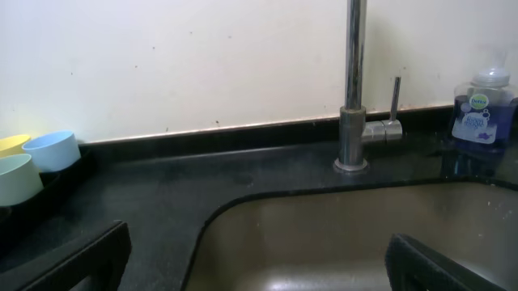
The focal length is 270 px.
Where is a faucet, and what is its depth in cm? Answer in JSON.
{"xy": [358, 132], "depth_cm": 37.5}
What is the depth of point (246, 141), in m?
0.48
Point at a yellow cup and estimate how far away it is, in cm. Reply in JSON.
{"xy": [11, 144], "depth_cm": 46.3}
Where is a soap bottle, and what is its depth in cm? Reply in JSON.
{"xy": [486, 103], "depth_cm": 38.6}
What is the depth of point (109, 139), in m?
0.50
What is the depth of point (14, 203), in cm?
36.5
